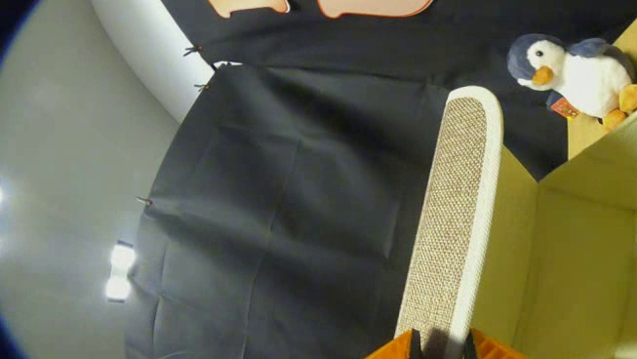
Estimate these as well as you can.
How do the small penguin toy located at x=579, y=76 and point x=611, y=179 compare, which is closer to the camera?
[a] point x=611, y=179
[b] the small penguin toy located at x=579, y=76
a
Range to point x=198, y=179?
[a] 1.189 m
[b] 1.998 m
a
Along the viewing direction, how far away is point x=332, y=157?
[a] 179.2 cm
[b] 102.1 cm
b
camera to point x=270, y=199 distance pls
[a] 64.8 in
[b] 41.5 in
b
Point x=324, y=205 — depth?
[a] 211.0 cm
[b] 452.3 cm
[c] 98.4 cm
c
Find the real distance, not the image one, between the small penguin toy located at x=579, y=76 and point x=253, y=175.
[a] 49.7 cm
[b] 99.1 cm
b
